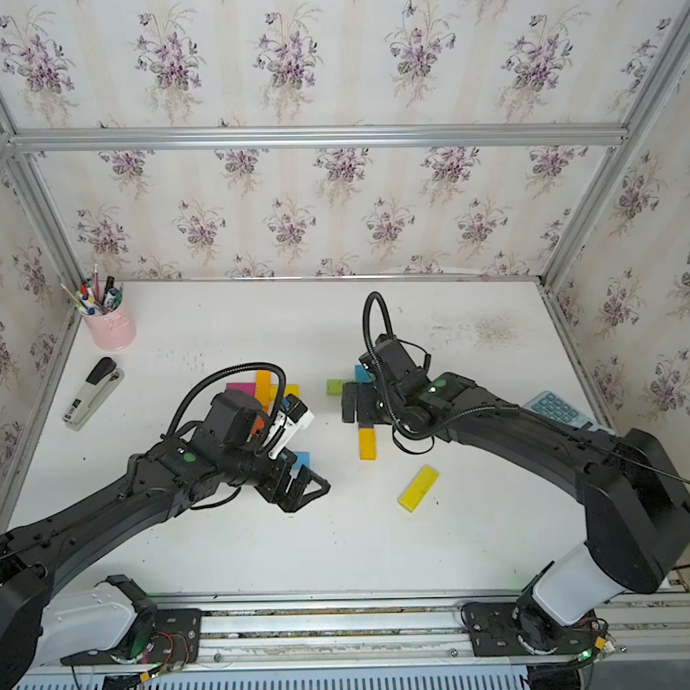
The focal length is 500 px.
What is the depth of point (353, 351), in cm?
110.4
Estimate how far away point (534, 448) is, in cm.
51.9
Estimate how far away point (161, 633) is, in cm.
73.7
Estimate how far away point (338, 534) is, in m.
0.851
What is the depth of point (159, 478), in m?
0.566
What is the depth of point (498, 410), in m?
0.572
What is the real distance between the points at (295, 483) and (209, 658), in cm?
30.3
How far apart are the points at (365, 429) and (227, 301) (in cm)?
49.4
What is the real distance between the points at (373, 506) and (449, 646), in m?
0.231
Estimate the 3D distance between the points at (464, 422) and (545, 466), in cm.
9.8
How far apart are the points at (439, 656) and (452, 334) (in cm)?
63.7
